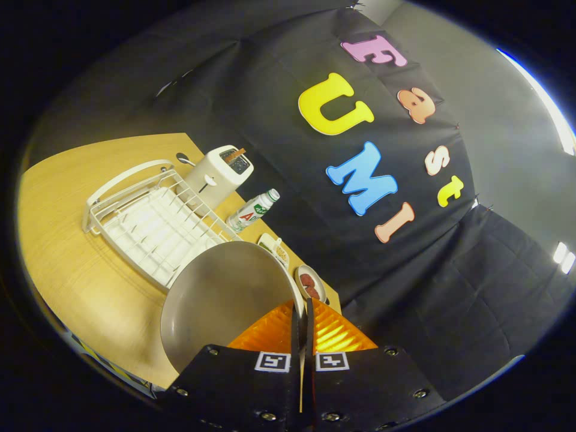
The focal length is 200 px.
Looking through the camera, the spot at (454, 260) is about 90 cm away.
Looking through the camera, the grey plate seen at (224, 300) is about 19 cm away.
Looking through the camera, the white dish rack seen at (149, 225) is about 33 cm away.
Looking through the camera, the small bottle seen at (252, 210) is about 54 cm away.
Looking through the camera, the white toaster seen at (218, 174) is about 43 cm away.
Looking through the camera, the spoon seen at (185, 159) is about 62 cm away.
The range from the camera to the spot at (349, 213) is 102 cm.
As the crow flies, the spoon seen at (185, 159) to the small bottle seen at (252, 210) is 36 cm.
